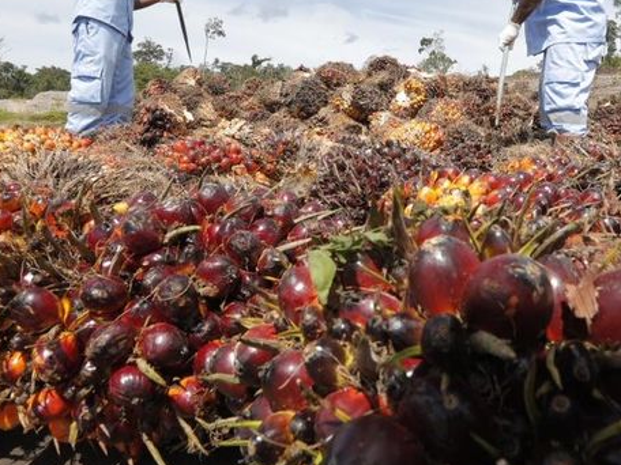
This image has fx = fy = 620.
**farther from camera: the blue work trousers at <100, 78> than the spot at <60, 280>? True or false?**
true

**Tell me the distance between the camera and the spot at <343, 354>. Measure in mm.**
around 1051 mm

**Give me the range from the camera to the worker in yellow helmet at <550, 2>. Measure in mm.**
around 3531 mm

